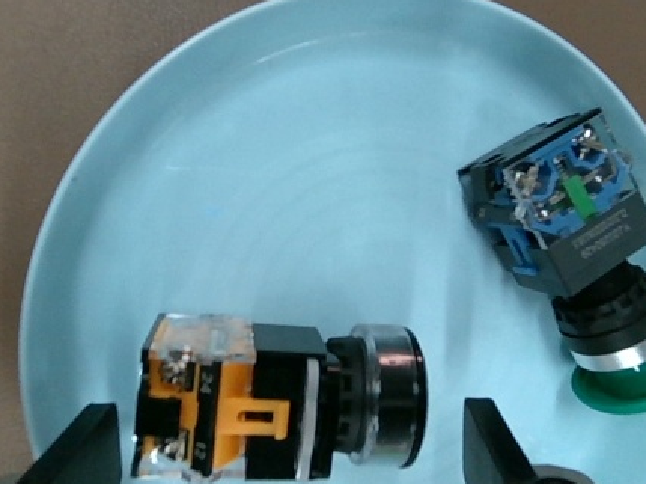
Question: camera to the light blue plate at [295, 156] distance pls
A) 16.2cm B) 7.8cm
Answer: A

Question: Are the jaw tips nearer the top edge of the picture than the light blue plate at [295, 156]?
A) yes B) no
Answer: B

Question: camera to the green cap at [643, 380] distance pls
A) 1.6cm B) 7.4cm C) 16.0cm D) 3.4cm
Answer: C

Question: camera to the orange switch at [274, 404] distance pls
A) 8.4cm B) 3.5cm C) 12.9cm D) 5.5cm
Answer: C

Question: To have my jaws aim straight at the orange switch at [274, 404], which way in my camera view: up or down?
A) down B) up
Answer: B

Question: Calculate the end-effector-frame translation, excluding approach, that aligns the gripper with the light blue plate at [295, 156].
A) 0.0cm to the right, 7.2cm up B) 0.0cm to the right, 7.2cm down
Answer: A

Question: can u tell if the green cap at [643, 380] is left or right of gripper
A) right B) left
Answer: A

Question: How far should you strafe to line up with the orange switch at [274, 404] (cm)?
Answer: 0.2cm to the left.

